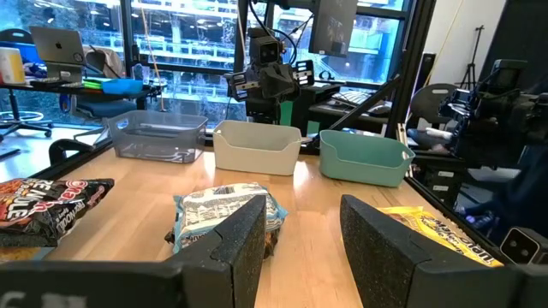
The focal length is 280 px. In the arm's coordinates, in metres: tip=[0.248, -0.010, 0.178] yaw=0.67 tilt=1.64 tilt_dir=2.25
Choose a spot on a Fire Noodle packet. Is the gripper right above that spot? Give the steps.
Fire Noodle packet: pixel (44, 205)
Going straight down, the gripper lands: below the image
Error right in the image ≈ -0.257 m
Error up in the image ≈ 0.177 m
Image right, in the arm's axes = (cos(yaw), sin(yaw)) = (cos(0.67), sin(0.67)) = (0.784, 0.621)
Image up, in the arm's axes = (-sin(yaw), cos(yaw)) = (-0.621, 0.784)
Move = error right × image right + error up × image up = -0.257 × (0.784, 0.621) + 0.177 × (-0.621, 0.784) = (-0.311, -0.021) m
Target = tip + move = (0.248, -0.010) + (-0.311, -0.021) = (-0.063, -0.031) m
Distance to move = √((-0.311)² + (-0.021)²) = 0.312 m
Lined up (within 0.02 m)? 0.312 ≥ 0.02, so no
